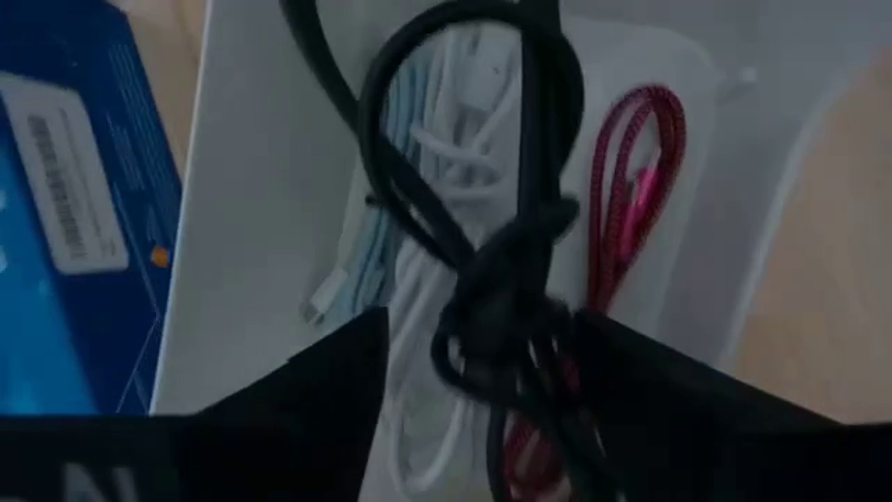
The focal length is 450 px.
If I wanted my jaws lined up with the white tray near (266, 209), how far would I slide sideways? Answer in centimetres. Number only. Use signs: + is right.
-6.7

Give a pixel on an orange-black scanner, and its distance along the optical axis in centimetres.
Not found

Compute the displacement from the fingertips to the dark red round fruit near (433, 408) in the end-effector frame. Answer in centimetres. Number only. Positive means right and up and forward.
No dark red round fruit in view

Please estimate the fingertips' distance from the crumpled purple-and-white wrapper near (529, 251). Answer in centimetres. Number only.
Crumpled purple-and-white wrapper not visible

